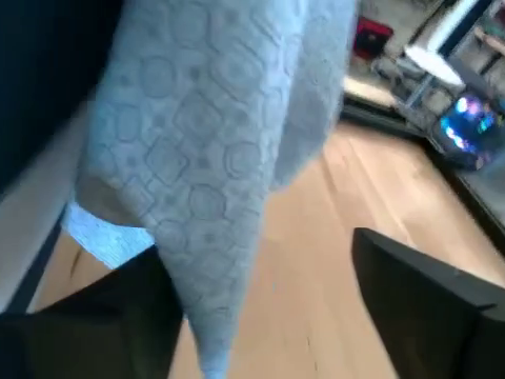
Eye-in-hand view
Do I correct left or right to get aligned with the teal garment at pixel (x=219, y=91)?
left
